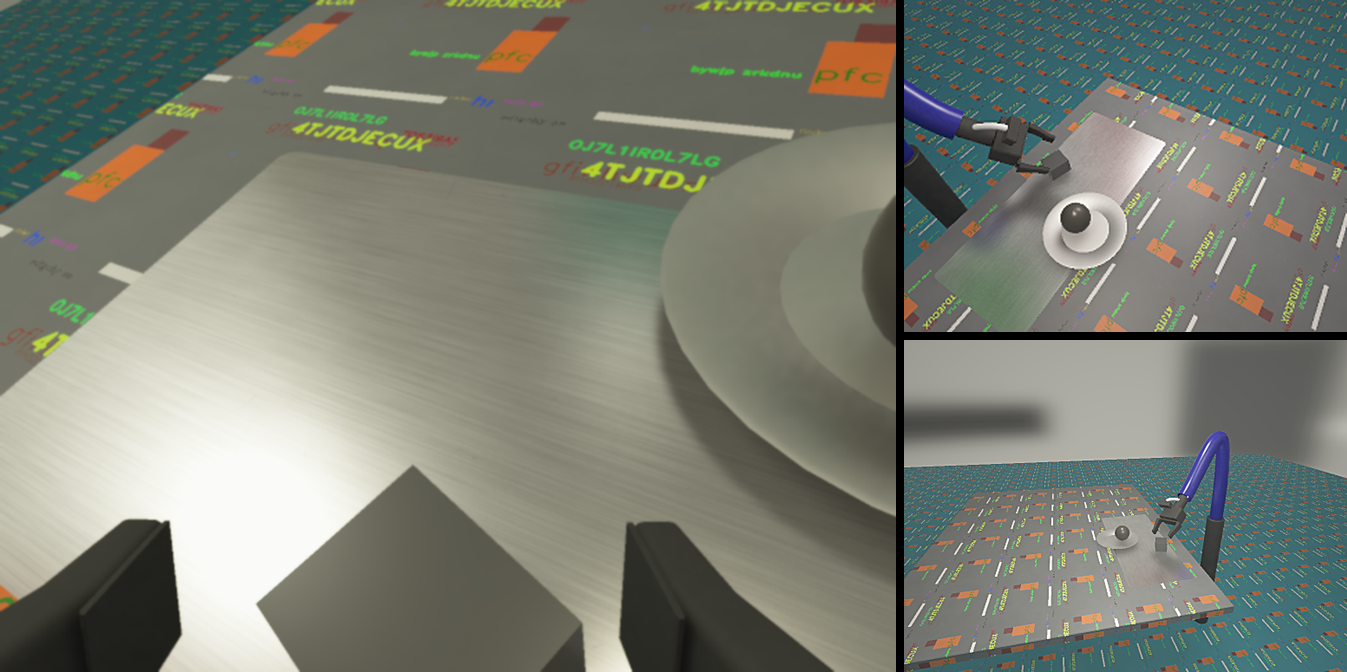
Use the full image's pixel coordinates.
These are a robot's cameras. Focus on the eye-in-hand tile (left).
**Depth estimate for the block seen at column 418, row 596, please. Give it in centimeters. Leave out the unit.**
13.1

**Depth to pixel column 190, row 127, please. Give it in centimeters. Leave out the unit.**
40.8

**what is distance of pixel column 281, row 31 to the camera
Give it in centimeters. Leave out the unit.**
50.3

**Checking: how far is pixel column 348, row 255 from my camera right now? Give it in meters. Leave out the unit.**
0.280

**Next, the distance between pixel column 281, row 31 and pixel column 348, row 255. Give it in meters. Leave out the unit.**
0.323

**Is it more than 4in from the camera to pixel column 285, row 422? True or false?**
True.

